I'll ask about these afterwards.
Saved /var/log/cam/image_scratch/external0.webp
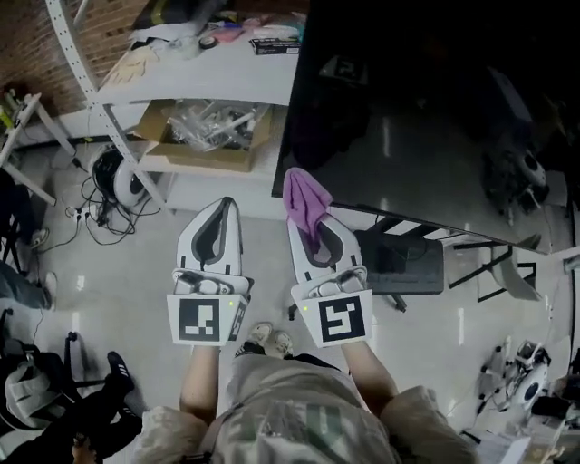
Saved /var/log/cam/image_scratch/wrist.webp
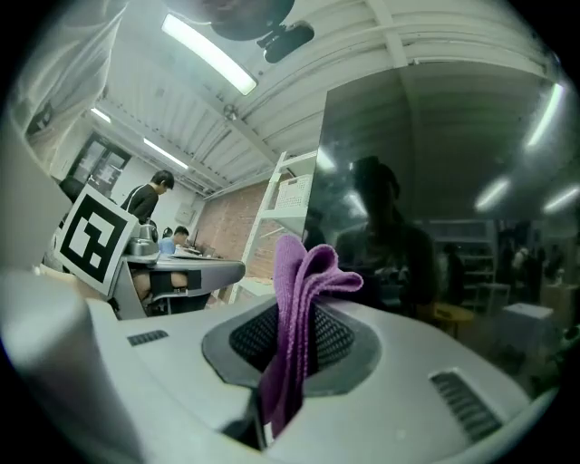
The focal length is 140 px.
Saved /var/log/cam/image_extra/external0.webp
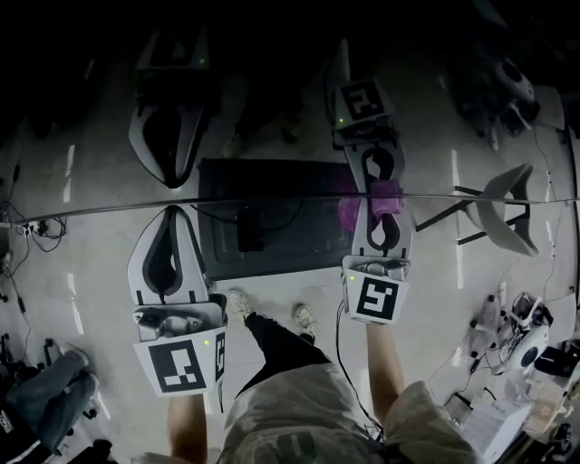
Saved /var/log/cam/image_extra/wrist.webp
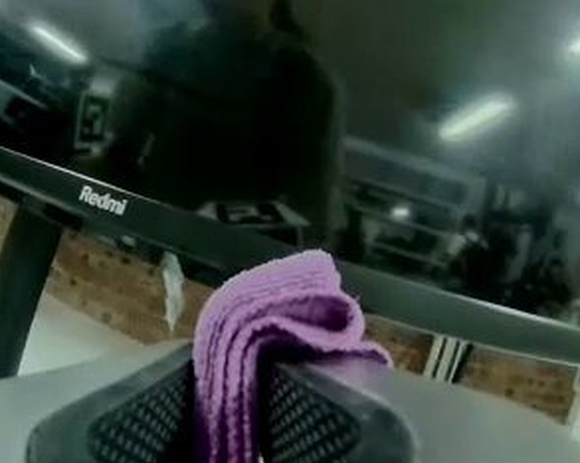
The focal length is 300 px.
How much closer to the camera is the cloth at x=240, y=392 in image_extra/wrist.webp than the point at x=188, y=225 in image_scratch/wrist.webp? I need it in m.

4.1

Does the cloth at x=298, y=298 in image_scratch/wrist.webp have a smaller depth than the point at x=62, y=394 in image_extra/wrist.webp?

no

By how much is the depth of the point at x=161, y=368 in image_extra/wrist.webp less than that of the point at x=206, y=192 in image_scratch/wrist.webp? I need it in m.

4.2

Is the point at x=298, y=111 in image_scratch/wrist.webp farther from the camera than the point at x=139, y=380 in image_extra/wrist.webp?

yes

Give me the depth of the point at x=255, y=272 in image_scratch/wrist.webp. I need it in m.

1.7

